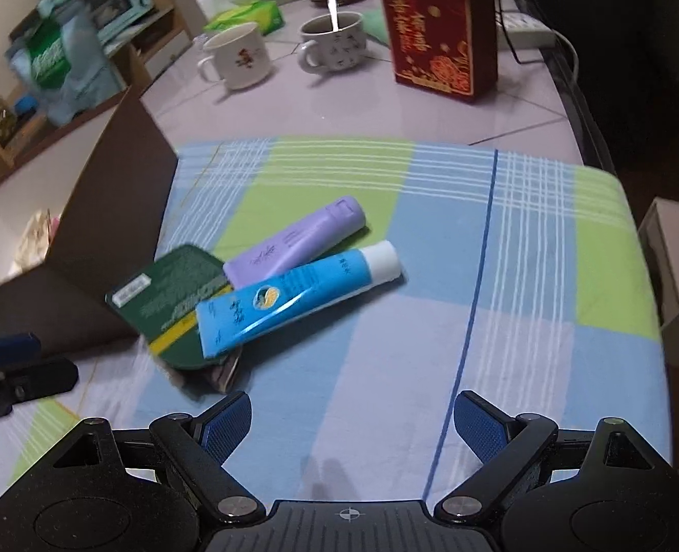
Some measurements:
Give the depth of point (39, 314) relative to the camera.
Looks like 25.7 centimetres.

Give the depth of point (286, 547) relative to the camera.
Looks like 4.6 centimetres.

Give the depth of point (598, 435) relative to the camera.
Looks like 7.0 centimetres.

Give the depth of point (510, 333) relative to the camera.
Looks like 23.2 centimetres.

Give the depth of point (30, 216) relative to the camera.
Looks like 44.9 centimetres.

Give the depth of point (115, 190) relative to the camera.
Looks like 30.0 centimetres.

